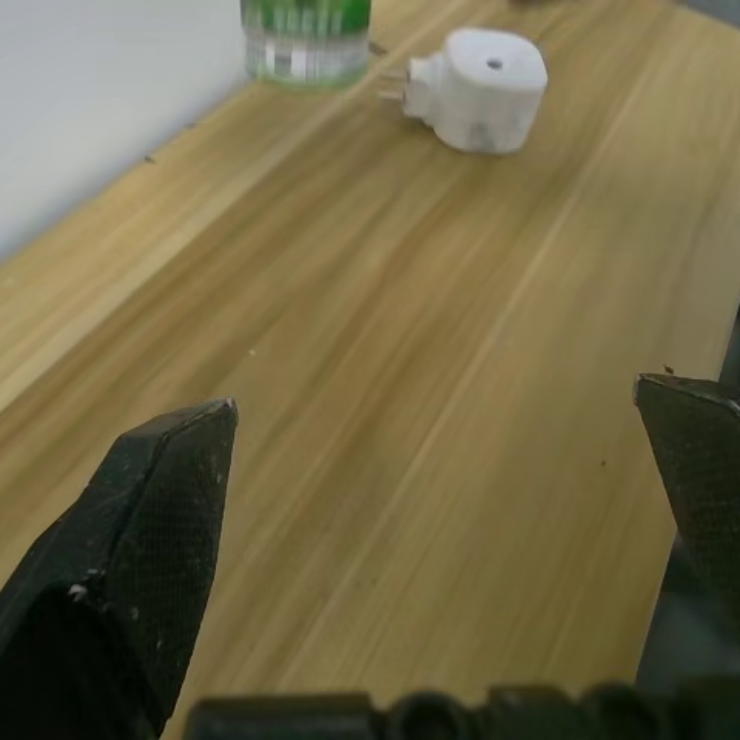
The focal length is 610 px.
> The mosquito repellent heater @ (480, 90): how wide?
About 0.079 meters, judging by the image.
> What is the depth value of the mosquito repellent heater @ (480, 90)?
Depth: 0.330 meters.
